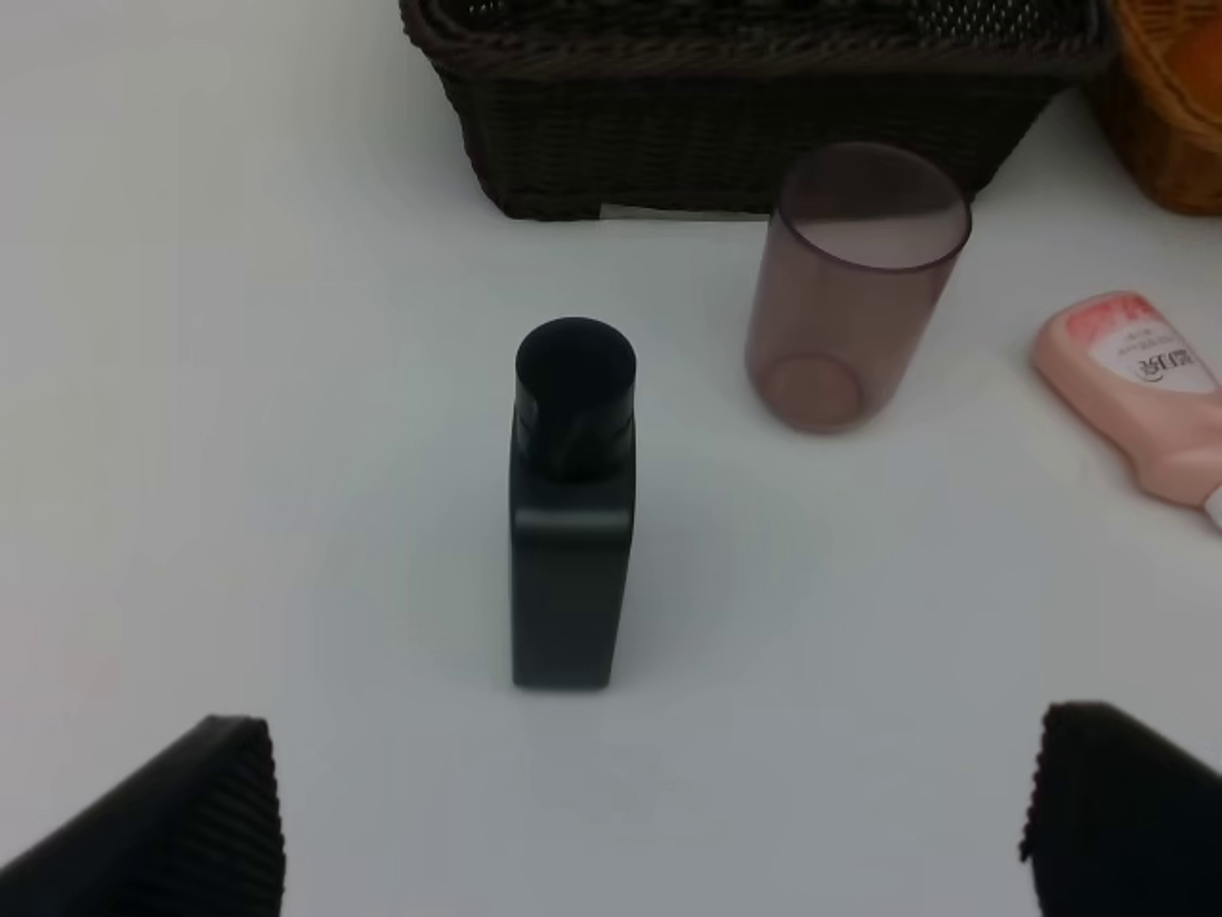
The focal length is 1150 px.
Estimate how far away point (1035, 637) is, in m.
0.424
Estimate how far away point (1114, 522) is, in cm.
45.6
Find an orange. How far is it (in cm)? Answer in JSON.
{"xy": [1194, 58], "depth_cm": 58.8}
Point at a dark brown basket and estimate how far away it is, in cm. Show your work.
Position in the image: (592, 104)
Opposite edges: (457, 109), (1041, 109)
Apparent size = 1041 - 457 = 584 px
Actual size ≈ 24.1 cm
Depth = focal length · actual size / apparent size = 1150 · 24.1 / 584 = 47.5 cm
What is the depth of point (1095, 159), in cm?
59.2
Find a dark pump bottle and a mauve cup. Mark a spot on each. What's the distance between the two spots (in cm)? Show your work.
Dark pump bottle: at (575, 428), depth ≈ 27.9 cm
Mauve cup: at (871, 224), depth ≈ 41.6 cm
Gap across the image ≈ 12.7 cm
Depth gap = 41.6 - 27.9 = 13.7 cm
Straight-line distance = √(gap across the image² + depth gap²) = √(12.7² + 13.7²) = 18.7 cm
